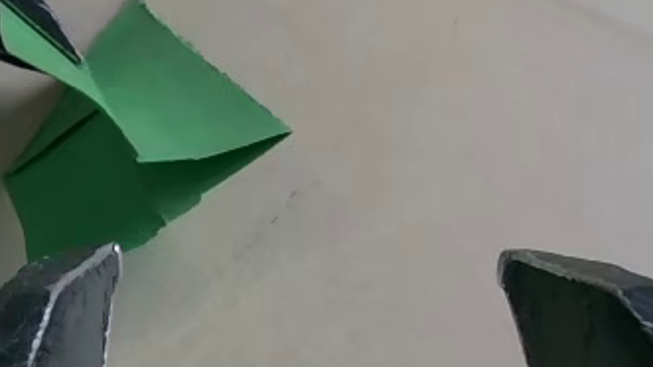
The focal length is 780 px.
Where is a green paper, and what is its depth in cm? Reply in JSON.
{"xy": [152, 127], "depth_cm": 22.0}
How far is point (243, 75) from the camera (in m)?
0.252
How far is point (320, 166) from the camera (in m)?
0.223
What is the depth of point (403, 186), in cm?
21.7
